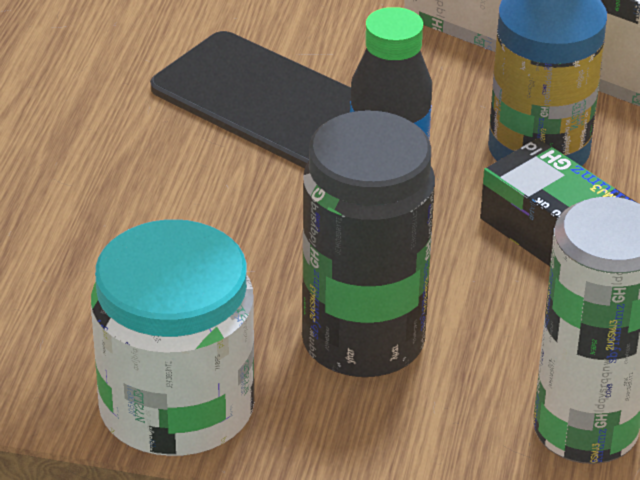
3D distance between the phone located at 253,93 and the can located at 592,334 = 34.9 cm
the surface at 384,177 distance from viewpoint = 100.1 cm
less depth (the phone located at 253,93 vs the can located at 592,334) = the can
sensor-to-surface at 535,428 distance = 104.9 cm
